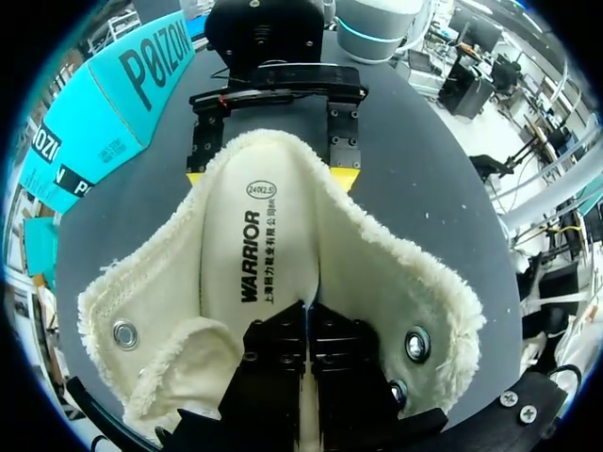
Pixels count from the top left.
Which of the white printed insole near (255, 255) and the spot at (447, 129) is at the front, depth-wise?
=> the white printed insole near (255, 255)
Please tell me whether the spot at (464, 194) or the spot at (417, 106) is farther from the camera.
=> the spot at (417, 106)
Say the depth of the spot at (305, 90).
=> 0.111 meters
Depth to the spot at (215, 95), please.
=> 0.111 meters
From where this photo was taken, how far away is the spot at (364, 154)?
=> 0.166 meters
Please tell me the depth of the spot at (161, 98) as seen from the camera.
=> 0.197 meters
